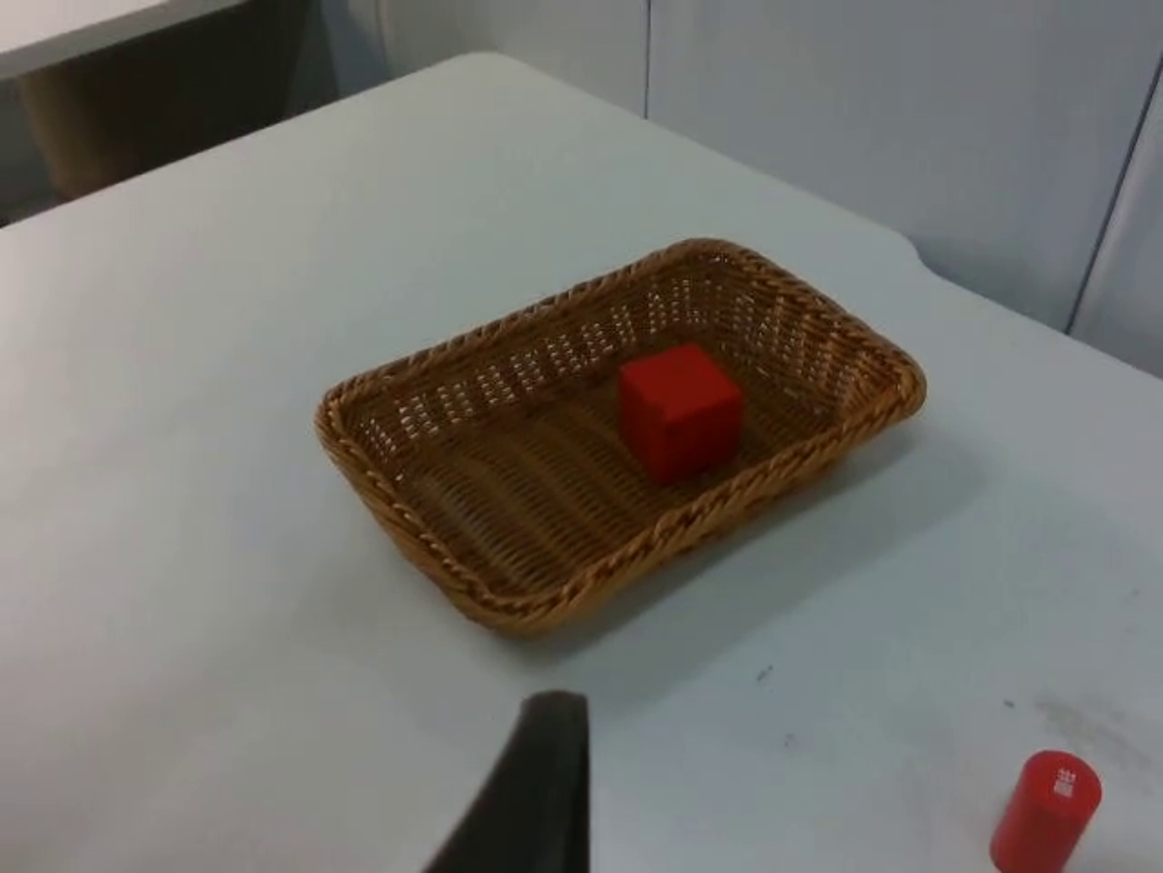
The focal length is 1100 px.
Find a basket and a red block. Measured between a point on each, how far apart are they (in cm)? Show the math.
Basket: pixel (478, 444), depth ≈ 62.8 cm
Red block: pixel (680, 401), depth ≈ 57.2 cm
Difference in the image plane ≈ 11.2 cm
Depth difference = 62.8 − 57.2 = 5.6 cm
Distance = √(difference in the image plane² + depth difference²) = √(11.2² + 5.6²) = 12.5 cm
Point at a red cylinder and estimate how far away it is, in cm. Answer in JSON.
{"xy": [1056, 799], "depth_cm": 41.9}
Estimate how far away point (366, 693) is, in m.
0.52
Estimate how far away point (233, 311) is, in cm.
74.4
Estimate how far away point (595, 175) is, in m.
0.88
